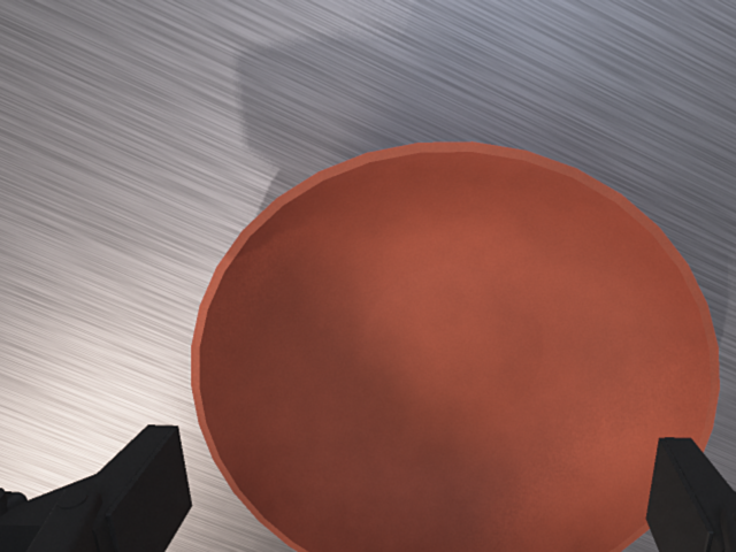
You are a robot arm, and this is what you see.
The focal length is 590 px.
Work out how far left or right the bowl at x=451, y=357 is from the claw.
Right: 7mm.

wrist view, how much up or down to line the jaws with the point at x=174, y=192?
Up: 38mm.

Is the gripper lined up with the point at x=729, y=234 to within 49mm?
No.

